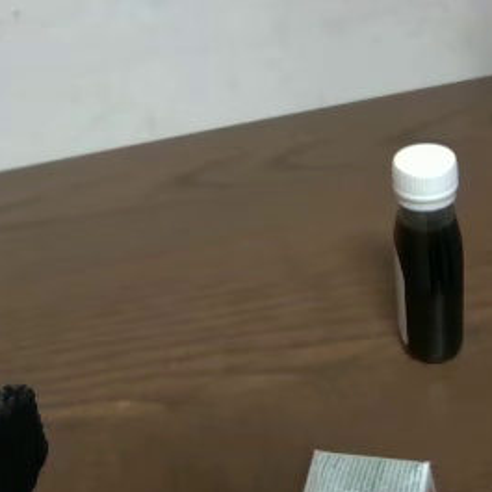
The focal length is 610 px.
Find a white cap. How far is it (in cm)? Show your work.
Pixel: (426, 162)
Endpoints: (425, 143), (425, 210)
Size in the image = 210 − 143 = 67 px
True size ≈ 3.2 cm
Depth = focal length × true size ÷ size in the image = 610 × 3.2 ÷ 67 = 29.1 cm
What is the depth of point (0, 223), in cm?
51.2
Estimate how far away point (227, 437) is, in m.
0.298
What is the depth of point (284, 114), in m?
0.624
